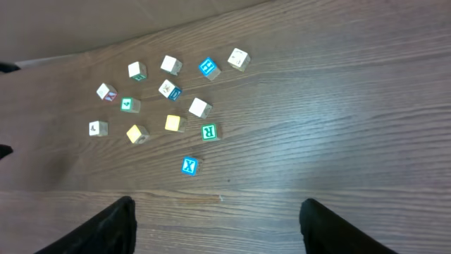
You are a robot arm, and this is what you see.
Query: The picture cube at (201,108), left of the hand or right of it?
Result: left
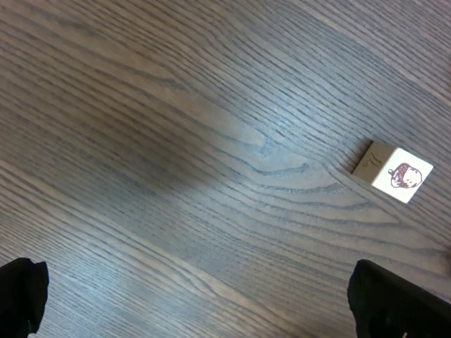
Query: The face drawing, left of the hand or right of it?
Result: right
